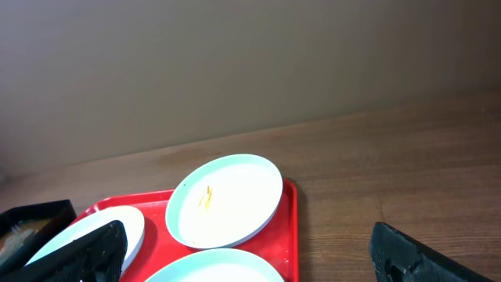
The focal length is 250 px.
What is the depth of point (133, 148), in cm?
72.3
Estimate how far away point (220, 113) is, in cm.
63.7
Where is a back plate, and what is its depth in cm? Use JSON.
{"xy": [225, 199], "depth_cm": 40.1}
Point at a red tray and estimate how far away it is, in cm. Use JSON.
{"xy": [288, 227], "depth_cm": 32.8}
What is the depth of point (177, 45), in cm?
57.2
